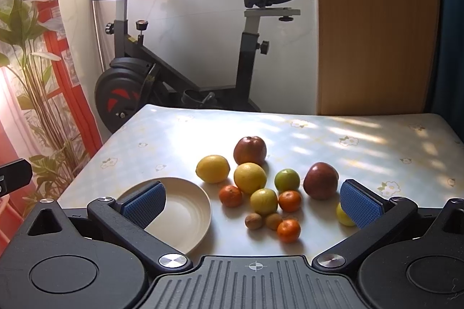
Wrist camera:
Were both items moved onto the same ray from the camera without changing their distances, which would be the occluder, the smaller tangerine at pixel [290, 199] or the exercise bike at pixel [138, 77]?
the smaller tangerine
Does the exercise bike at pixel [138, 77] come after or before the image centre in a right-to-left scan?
after
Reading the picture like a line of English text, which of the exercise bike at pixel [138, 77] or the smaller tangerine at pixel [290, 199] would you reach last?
the smaller tangerine
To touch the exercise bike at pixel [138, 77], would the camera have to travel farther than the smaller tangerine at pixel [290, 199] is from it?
yes
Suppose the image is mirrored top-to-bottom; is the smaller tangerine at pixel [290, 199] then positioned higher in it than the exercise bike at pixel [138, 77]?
yes
